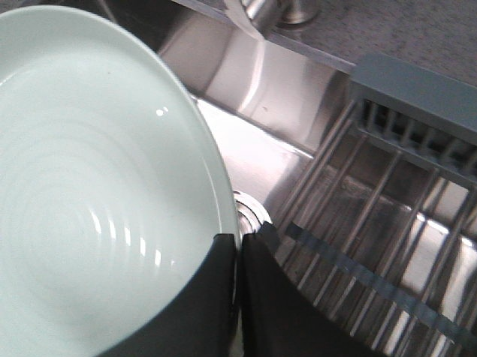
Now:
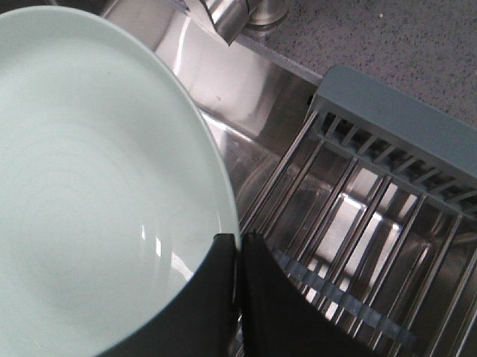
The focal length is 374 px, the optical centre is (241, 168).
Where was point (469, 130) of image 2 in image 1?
out of view
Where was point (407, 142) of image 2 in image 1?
[446, 119]
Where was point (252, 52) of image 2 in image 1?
[286, 50]
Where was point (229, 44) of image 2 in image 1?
[265, 37]
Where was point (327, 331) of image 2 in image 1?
on the gripper
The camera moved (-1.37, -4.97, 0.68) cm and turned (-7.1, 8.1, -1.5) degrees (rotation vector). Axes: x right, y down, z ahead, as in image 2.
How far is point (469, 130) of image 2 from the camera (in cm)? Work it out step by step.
Same point in image 1: out of view, so can't triangulate
Estimated depth ≈ 28.9 cm
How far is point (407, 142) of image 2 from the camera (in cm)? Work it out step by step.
Same point in image 1: (446, 119)
Lens distortion: small
With the camera's turn undone = (446, 119) rotated by (7.1, -8.1, 1.5) degrees = (387, 80)
Shift in y = 80 - 142 = -62 px
Pixels from centre = 80 - 168 = -88 px
Depth = (focal length · move down - pixels from centre · move ahead) / shift = (374 · (-4.97) - (-88) · 0.68) / (-62) = (-1858.78 - (-59.84)) / (-62) = -1798.94 / (-62) = 29.0 cm
